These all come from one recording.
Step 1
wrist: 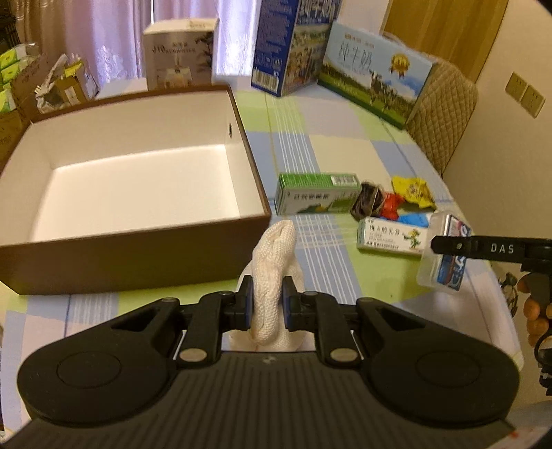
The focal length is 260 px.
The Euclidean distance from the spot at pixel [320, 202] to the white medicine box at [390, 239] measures 107 mm.
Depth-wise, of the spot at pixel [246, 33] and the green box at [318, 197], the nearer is the green box at [318, 197].
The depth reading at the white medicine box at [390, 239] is 316 mm.
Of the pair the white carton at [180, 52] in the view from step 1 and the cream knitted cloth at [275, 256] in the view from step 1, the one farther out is the white carton.
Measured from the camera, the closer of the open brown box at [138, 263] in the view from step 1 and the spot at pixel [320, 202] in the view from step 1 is the open brown box at [138, 263] in the view from step 1.
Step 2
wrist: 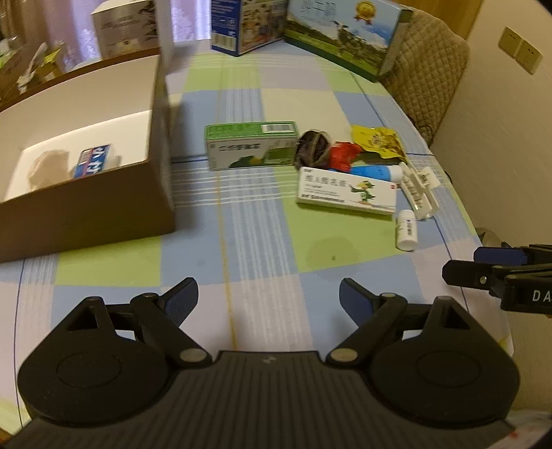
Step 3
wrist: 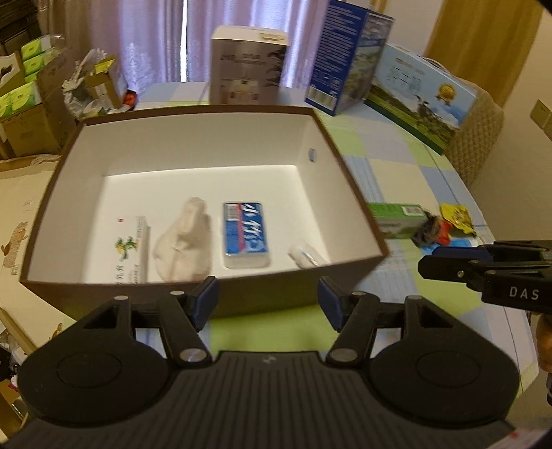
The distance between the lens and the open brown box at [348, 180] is 272 mm.
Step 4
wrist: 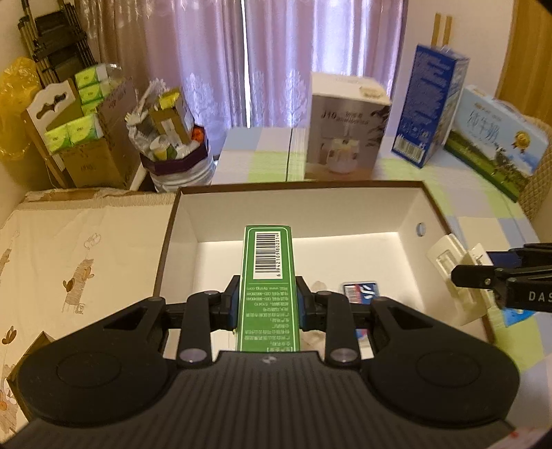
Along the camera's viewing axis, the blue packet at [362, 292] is 297 mm out.
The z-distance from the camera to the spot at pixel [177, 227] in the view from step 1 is 181 mm.
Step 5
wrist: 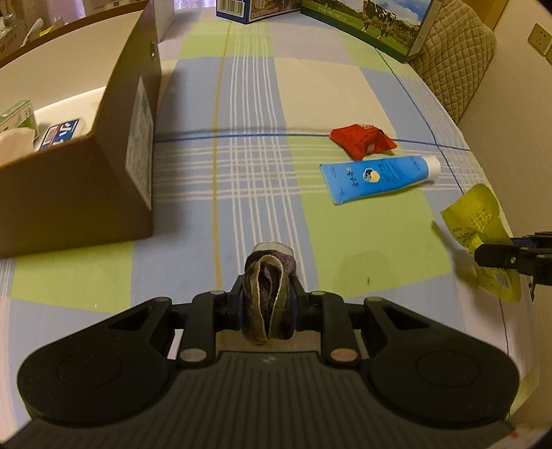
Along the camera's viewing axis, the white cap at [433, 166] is 231 mm out.
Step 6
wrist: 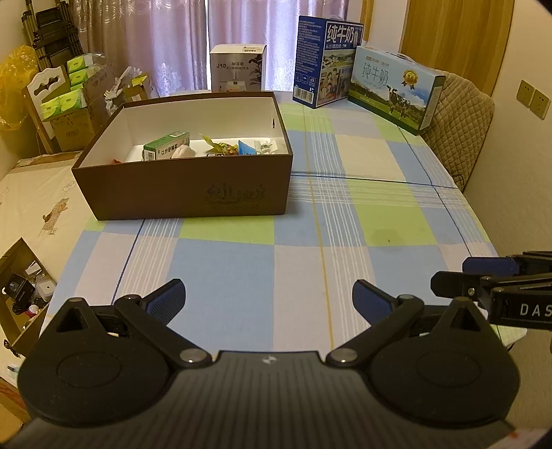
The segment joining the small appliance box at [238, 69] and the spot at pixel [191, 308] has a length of 534 mm.
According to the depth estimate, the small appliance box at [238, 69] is 545 mm from the camera.
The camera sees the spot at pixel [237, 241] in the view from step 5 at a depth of 197 mm.
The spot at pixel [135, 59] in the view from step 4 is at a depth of 1139 mm.
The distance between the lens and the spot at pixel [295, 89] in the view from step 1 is 586 mm.
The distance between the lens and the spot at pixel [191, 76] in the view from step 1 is 409 mm.
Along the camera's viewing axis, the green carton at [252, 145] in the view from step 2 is 298 mm out.
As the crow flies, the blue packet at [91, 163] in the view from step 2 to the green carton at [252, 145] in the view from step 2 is 211 mm.
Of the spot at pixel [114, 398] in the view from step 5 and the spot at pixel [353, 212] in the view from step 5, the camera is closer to the spot at pixel [114, 398] in the view from step 5.
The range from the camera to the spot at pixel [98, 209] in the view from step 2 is 198 mm.
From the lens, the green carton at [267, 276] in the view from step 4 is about 122 mm away.
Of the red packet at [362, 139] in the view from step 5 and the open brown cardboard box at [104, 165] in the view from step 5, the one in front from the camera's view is the open brown cardboard box.
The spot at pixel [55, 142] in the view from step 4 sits 669 mm from the camera.
